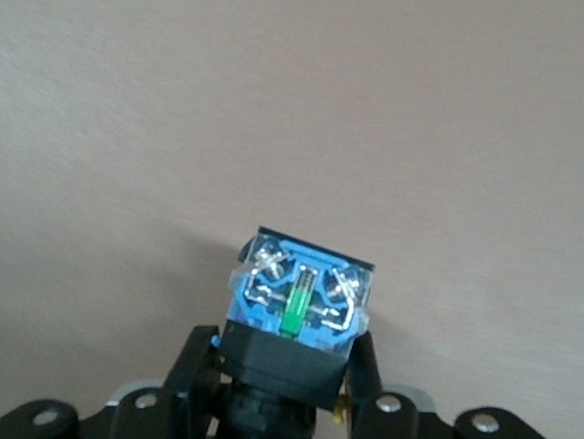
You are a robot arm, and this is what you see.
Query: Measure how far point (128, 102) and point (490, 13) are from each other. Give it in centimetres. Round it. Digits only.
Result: 15
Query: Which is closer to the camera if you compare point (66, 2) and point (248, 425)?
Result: point (248, 425)
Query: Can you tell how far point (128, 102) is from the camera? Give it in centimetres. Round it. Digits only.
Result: 20
